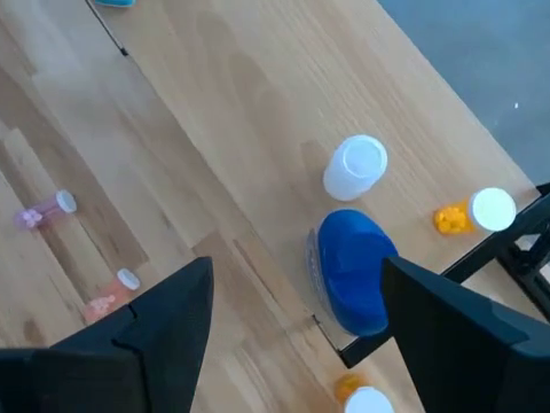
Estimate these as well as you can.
- the spot at [132, 283] depth: 403 millimeters
- the spot at [508, 170] depth: 295 millimeters
- the spot at [473, 381] depth: 67 millimeters
- the spot at [40, 269] depth: 417 millimeters
- the spot at [417, 260] depth: 281 millimeters
